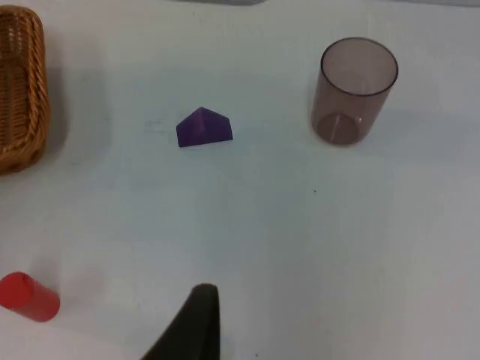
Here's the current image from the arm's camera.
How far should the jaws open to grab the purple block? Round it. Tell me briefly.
I'd put it at 4 centimeters.
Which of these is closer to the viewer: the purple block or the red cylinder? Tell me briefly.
The red cylinder is the nearer one.
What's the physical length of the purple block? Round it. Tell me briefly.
Around 6 centimeters, longest side.
